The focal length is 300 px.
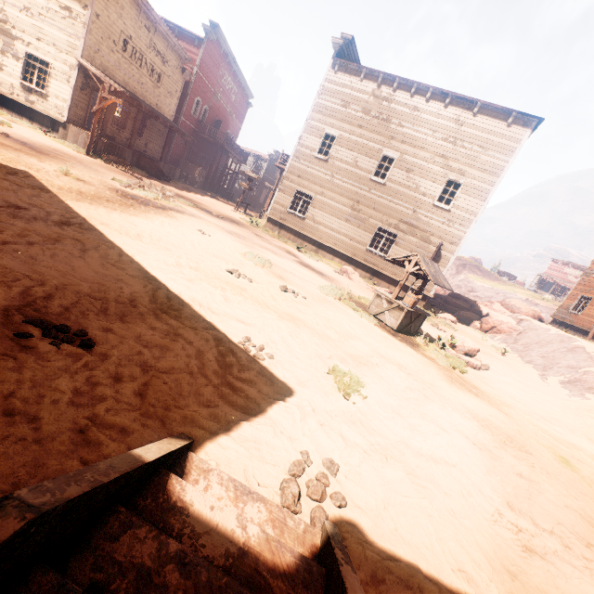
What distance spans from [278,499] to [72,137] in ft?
68.6

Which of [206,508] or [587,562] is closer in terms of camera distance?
[206,508]

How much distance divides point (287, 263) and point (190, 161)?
24474 mm

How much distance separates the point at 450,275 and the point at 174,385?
198ft

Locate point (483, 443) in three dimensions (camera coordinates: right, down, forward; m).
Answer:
(2.77, 2.18, 4.43)

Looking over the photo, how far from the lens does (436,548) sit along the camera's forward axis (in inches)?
89.3

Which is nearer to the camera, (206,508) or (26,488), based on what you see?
(26,488)

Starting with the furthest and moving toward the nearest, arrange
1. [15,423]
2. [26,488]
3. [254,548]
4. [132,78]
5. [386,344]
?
[132,78] → [386,344] → [15,423] → [254,548] → [26,488]

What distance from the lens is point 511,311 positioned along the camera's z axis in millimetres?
22875

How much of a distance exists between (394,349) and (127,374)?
5696 mm

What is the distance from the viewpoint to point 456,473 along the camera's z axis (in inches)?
131

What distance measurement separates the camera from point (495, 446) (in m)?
4.45

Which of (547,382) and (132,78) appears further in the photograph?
(132,78)

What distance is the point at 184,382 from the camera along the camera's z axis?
2.76m

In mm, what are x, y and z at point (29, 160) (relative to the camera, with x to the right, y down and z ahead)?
(-7501, -3835, 8320)

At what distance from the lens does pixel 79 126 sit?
1672 centimetres

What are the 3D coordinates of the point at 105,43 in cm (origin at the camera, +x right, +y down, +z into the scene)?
(-1034, -1369, 1602)

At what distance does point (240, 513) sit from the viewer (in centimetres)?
180

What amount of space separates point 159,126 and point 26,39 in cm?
894

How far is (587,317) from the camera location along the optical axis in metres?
22.0

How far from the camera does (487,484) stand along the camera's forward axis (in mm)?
3424

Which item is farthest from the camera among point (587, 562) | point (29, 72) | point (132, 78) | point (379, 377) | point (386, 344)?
point (132, 78)

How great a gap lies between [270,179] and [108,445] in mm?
49010
